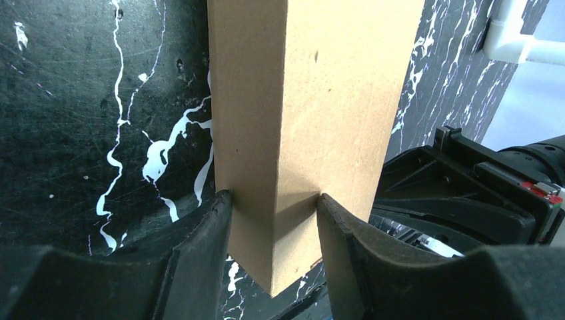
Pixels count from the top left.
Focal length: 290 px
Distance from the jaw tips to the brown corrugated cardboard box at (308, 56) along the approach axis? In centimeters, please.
About 1.0 cm, forward only.
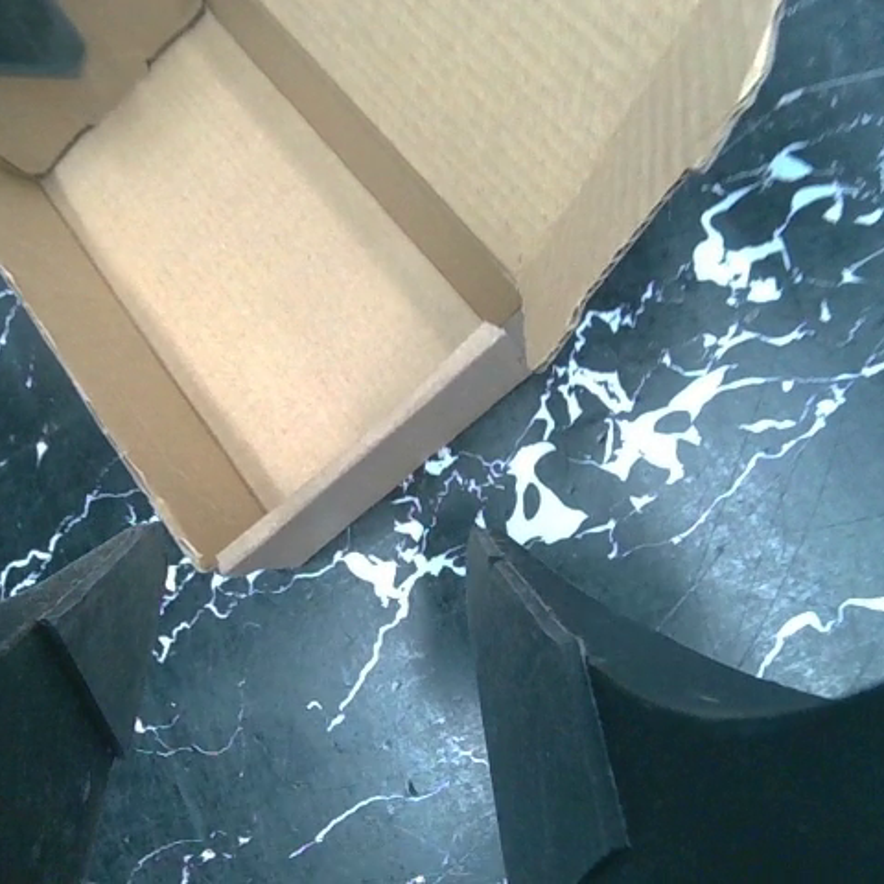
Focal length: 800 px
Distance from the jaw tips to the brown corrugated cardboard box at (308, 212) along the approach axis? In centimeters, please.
About 14.2 cm, forward only.
